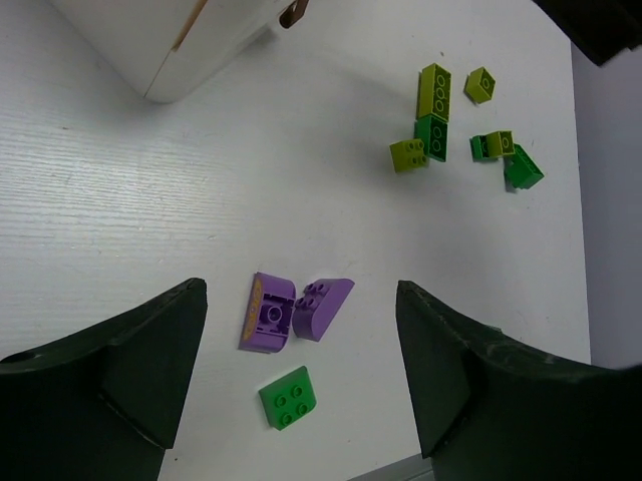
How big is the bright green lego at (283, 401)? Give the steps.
True size: about 4.3 cm
Endpoints: (266, 412), (311, 386)
Apparent size = sqrt((311 - 266)^2 + (412 - 386)^2) = 52 px
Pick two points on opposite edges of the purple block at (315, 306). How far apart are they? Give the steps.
True size: about 5.8 cm
Endpoints: (298, 335), (333, 279)
Apparent size = sqrt((333 - 298)^2 + (335 - 279)^2) = 66 px
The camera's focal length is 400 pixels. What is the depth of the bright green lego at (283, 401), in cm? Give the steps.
Depth = focal length * true size / apparent size = 400 * 4.3 / 52 = 33.1 cm
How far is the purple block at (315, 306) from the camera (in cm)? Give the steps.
Depth = focal length * true size / apparent size = 400 * 5.8 / 66 = 35.2 cm
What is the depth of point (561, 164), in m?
0.674
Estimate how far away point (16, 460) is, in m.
0.061
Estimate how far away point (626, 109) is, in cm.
71.2
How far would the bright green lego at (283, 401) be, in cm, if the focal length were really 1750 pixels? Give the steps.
Depth = focal length * true size / apparent size = 1750 * 4.3 / 52 = 144.7 cm
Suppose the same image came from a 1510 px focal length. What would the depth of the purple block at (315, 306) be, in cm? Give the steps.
Depth = focal length * true size / apparent size = 1510 * 5.8 / 66 = 132.7 cm
